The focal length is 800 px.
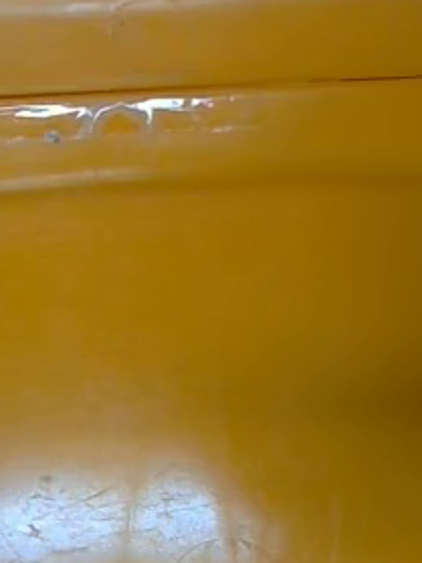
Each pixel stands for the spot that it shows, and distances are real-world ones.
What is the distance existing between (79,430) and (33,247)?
0.054m

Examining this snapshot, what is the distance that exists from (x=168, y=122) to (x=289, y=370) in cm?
7.1

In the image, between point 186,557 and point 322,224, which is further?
point 186,557

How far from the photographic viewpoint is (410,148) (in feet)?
0.598

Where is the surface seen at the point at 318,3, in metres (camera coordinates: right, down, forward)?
(0.023, -0.060, 0.172)

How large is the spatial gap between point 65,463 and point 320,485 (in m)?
0.072

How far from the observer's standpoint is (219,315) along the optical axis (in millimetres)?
204

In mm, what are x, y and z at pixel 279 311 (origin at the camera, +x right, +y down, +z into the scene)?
(18, 8, 202)

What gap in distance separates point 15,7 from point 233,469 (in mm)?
129

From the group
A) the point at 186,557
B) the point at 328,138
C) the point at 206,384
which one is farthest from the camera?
the point at 186,557

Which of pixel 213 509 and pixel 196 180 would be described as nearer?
pixel 196 180

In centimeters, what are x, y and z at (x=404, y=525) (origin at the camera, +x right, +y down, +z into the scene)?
(5.6, 7.0, 22.2)

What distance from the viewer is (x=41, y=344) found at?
0.697ft

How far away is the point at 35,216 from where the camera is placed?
0.655 ft

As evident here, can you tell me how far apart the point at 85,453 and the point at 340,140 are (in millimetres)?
111

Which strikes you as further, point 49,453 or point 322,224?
point 49,453

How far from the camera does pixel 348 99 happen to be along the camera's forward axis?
0.589 feet

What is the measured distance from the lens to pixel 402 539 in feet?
0.736

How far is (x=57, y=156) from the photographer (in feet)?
0.630

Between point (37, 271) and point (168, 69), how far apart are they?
0.062m

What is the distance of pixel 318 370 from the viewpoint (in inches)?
8.15

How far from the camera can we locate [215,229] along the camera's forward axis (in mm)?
196

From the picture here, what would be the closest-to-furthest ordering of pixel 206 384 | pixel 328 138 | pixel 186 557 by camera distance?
pixel 328 138 < pixel 206 384 < pixel 186 557
